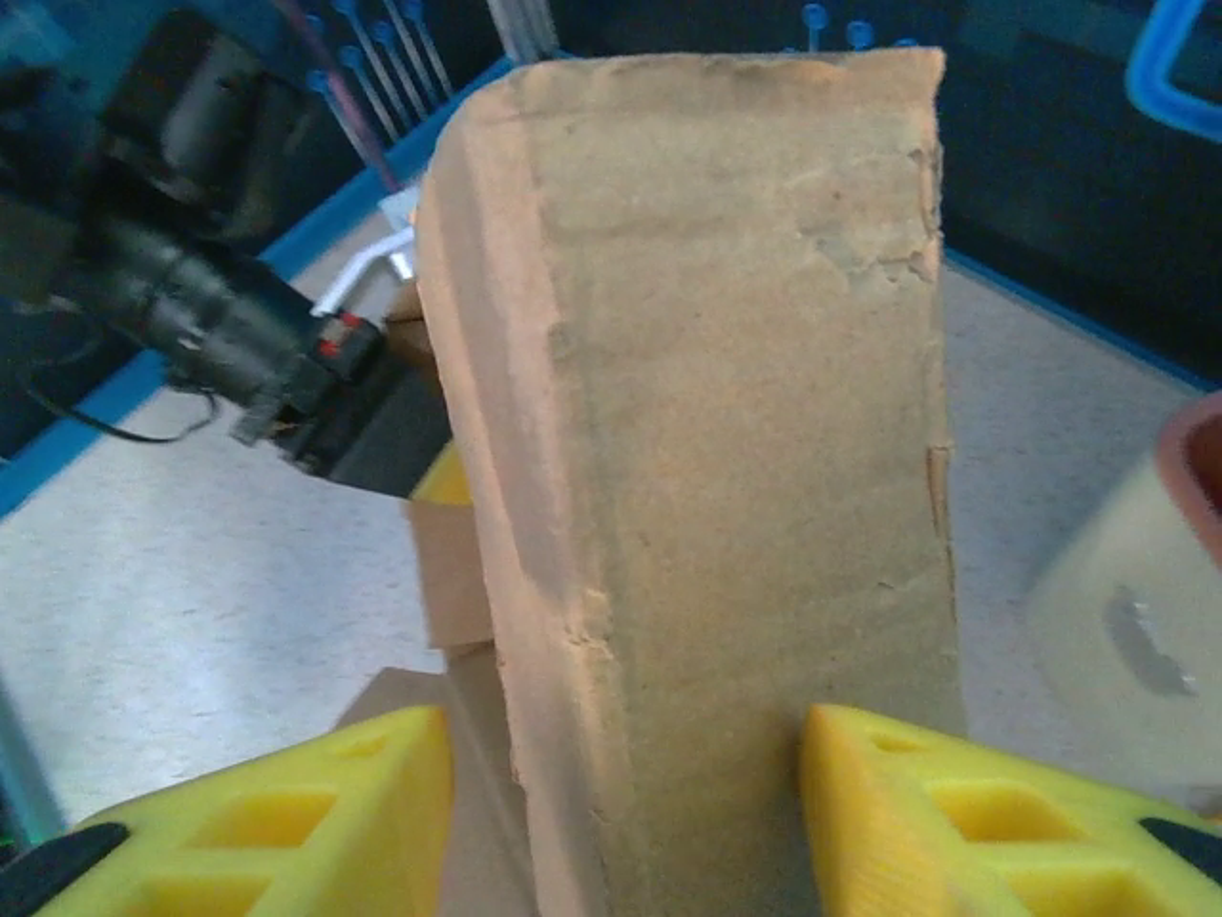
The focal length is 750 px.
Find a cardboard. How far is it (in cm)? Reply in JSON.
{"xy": [680, 253], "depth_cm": 8.1}
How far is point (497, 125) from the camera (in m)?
0.074
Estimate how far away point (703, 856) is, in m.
0.090
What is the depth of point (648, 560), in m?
0.084
